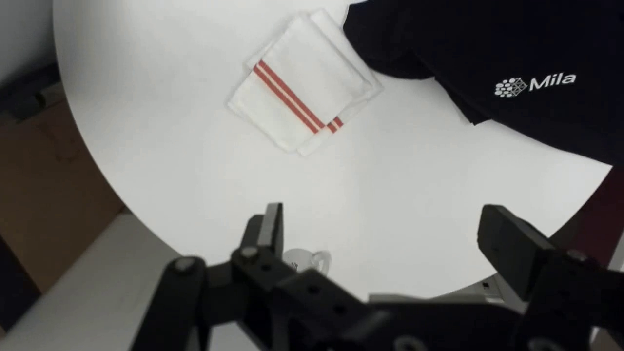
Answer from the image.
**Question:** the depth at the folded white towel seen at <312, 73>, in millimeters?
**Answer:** Maybe 504 mm.

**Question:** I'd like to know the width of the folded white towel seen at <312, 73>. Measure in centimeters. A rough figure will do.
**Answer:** That'd be about 19 cm.

